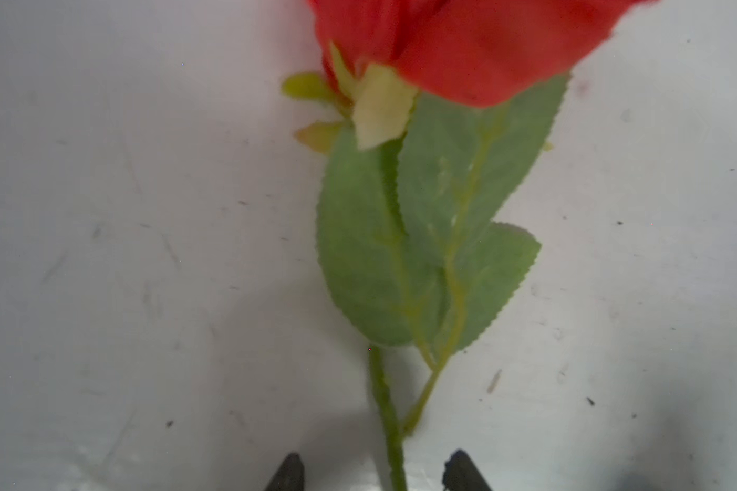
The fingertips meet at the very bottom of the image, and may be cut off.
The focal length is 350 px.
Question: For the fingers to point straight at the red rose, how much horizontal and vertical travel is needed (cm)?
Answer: The move is 1.8 centimeters right and 9.4 centimeters up.

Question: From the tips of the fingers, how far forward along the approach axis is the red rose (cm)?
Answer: Approximately 0.7 centimeters.

